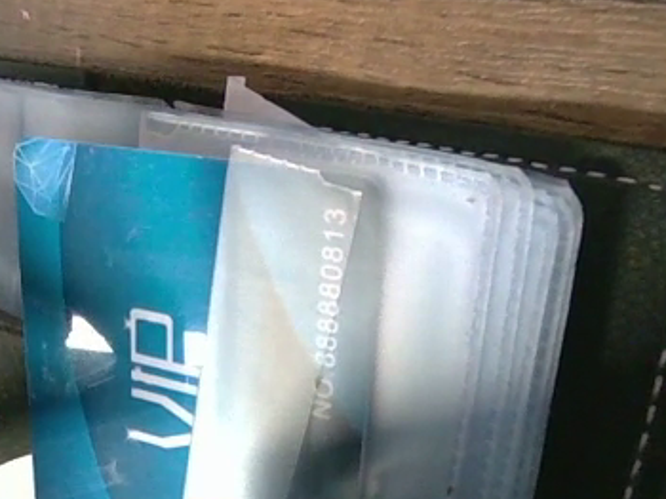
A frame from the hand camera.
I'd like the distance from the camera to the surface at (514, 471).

8.0 centimeters.

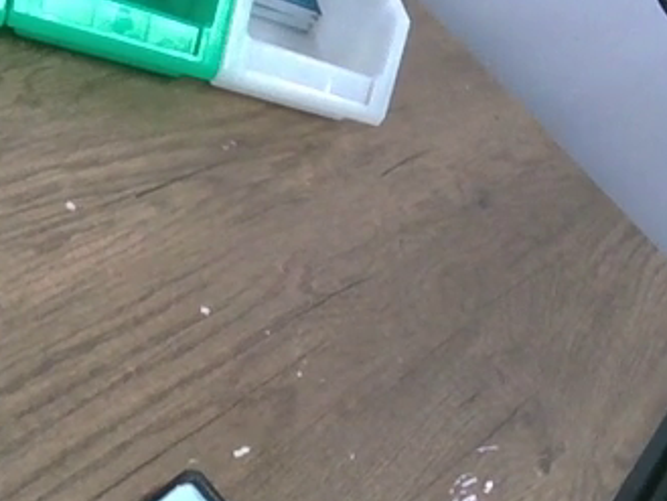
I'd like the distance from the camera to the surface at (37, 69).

44.6 centimeters.

